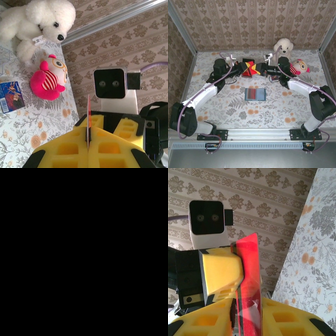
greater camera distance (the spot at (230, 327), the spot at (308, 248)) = The spot at (308, 248)
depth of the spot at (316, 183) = 553 millimeters
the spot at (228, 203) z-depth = 619 millimeters
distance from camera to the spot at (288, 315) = 71 millimeters
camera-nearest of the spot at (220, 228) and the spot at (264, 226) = The spot at (220, 228)
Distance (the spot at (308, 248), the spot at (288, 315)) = 470 millimeters
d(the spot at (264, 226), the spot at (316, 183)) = 273 millimeters
